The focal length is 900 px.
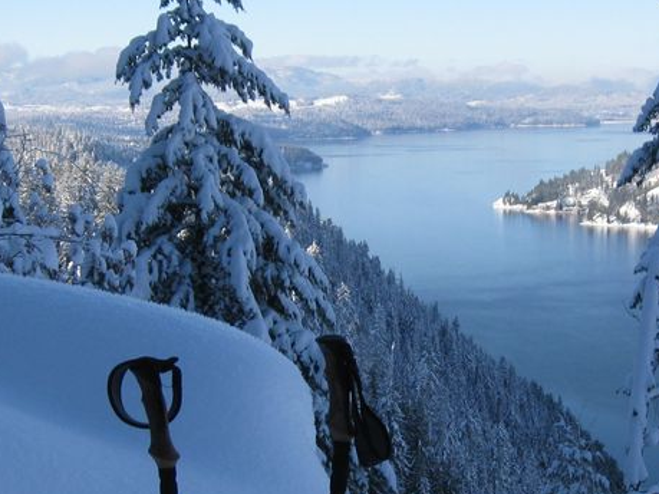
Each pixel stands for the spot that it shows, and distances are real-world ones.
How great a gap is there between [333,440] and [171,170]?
9.98m

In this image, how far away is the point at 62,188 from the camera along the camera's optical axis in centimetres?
6446

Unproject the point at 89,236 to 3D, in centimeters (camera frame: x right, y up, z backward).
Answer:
(-313, 13, -1323)

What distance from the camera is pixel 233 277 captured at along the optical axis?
1181 cm

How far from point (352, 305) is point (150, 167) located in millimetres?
37048

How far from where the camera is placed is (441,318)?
66482 millimetres

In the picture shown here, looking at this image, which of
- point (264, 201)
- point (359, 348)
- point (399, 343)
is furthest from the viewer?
point (399, 343)

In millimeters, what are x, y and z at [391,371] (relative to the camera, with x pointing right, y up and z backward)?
(3207, -6385, -46648)

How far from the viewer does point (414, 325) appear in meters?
56.6

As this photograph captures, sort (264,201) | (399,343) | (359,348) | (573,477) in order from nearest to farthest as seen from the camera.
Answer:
(573,477) → (264,201) → (359,348) → (399,343)

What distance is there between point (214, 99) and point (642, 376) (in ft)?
26.0

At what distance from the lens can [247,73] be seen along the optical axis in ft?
41.2

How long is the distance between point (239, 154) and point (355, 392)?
10.0 meters

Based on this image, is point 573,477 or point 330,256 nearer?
point 573,477

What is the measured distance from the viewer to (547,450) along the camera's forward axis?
47.7 meters

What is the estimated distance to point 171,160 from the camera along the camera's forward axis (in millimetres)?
12231

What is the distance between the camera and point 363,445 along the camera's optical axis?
2.82 meters

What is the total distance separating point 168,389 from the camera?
4.79m

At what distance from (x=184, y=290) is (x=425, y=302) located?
65.6 meters

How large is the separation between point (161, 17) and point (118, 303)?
8199 millimetres

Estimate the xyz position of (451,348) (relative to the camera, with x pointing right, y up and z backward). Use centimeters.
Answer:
(749, -626, -5536)

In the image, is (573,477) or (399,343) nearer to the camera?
(573,477)
